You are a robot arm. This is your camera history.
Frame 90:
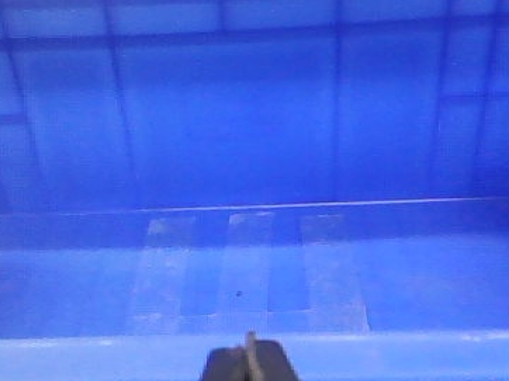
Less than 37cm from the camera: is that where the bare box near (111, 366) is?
Yep

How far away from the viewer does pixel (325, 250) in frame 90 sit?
41.7cm

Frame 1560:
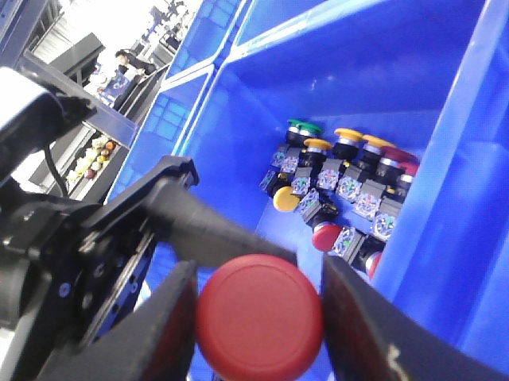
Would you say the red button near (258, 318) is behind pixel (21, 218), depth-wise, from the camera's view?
Nope

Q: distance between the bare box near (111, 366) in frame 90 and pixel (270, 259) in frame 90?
27.1cm

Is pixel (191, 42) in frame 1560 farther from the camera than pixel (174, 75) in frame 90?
Yep

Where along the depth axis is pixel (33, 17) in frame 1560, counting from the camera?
79.4cm

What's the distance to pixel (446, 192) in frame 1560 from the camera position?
16.4cm

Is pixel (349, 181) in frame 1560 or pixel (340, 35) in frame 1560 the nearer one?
Pixel (340, 35) in frame 1560

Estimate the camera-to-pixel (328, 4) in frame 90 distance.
39.2cm

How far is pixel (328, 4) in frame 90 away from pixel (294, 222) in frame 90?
13.6cm

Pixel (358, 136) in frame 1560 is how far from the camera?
41.0cm

